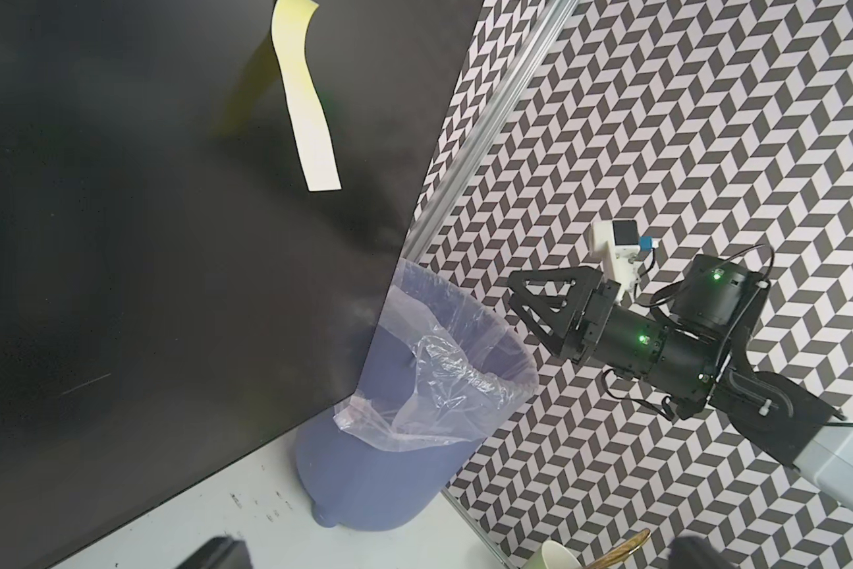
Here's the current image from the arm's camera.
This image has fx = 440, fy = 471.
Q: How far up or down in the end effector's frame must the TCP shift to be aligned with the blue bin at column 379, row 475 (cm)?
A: 31 centimetres down.
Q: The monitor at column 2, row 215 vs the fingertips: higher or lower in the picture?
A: Higher.
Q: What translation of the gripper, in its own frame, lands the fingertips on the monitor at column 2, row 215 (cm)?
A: 12 centimetres left; 5 centimetres up; 6 centimetres forward.
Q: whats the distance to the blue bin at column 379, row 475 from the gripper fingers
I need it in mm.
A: 435 millimetres.
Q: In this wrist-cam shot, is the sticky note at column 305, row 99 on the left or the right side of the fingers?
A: Left.
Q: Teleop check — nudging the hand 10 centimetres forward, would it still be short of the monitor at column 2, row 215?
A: No.
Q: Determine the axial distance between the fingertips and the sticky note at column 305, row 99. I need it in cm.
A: 15 centimetres.
